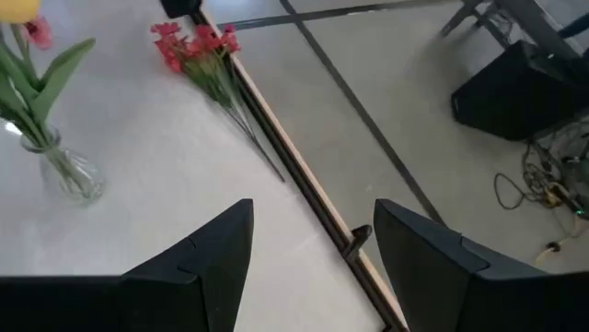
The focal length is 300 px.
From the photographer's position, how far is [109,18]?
590 mm

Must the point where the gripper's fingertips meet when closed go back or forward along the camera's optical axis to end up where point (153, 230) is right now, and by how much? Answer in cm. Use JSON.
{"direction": "forward", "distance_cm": 33.9}

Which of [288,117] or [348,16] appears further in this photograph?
[348,16]

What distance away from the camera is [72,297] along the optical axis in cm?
3.3

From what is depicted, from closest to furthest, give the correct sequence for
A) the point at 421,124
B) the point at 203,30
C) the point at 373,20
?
the point at 203,30, the point at 421,124, the point at 373,20

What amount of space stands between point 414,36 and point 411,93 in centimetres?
69.9

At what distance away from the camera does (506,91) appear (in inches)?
76.33

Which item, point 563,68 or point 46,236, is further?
point 563,68

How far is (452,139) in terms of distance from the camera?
214.3 cm

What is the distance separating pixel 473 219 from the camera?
187.1cm

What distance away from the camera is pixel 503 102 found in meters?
2.025

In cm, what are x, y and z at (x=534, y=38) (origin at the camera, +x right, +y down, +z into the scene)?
(168.5, -88.1, 207.9)

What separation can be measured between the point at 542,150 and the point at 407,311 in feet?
10.233

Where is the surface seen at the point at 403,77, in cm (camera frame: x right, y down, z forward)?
(83.5, -66.2, 227.1)

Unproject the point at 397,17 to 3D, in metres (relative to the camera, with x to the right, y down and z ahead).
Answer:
(0.909, -1.290, 2.616)

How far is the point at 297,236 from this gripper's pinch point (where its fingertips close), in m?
0.422

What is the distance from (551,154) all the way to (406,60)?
1461 millimetres

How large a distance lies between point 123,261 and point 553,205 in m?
2.785

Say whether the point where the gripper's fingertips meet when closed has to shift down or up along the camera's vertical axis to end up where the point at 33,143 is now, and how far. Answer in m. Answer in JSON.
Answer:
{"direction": "up", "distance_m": 0.040}

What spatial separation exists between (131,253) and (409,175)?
1717mm

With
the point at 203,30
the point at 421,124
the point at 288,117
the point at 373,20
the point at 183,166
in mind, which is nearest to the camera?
the point at 183,166

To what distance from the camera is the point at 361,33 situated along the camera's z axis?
233.3cm

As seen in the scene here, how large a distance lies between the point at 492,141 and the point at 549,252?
2.749ft

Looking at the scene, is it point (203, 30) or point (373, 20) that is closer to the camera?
point (203, 30)

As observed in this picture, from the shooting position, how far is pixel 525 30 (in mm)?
2139

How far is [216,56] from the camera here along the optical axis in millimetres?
605

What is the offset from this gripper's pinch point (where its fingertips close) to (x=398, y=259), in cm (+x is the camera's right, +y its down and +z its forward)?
(2.1, 1.0, -2.1)
